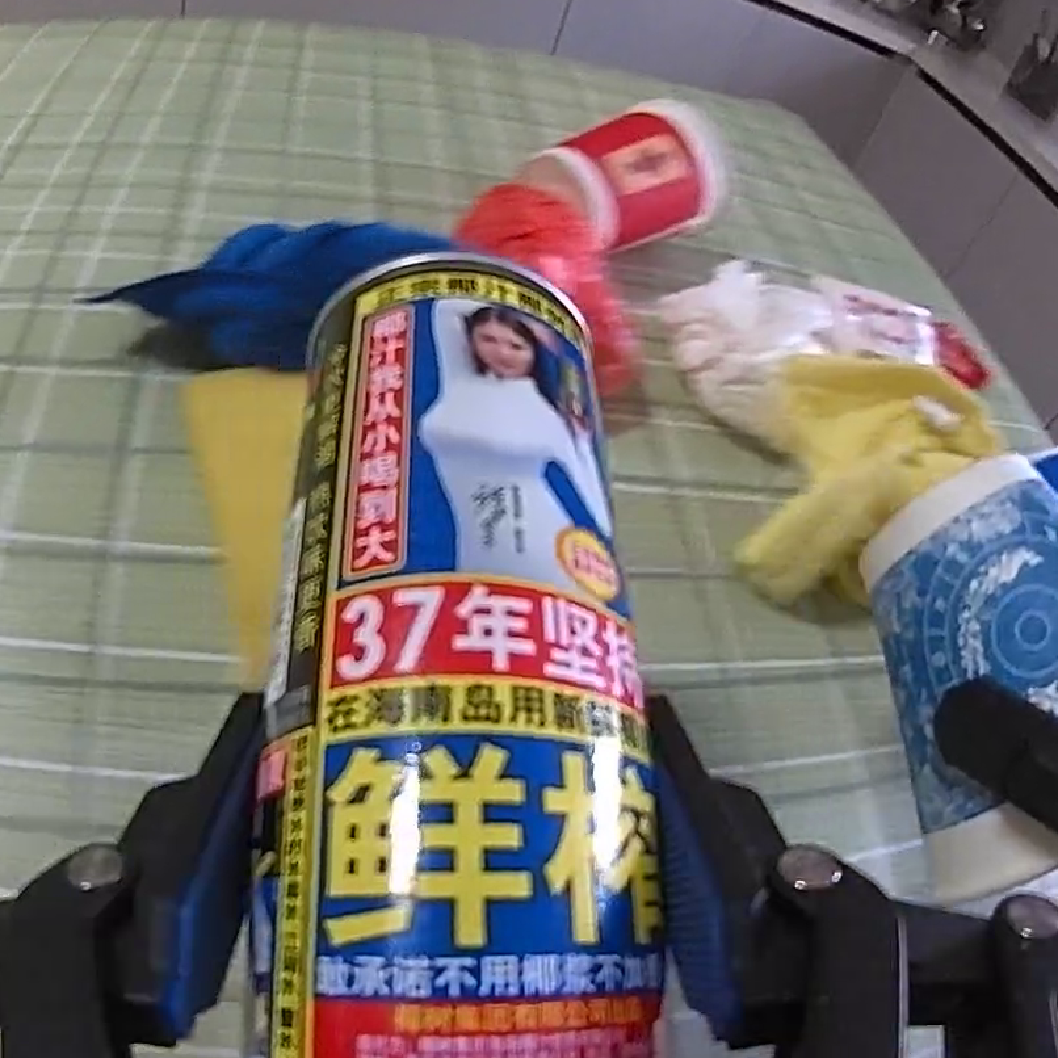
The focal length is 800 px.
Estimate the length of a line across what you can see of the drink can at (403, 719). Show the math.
Physical span ≈ 4.6 cm
Edges: (264, 719), (647, 719)
Span in the image = 647 − 264 = 383 px
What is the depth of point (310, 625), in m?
0.094
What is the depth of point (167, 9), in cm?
129.8
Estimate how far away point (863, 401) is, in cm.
24.5
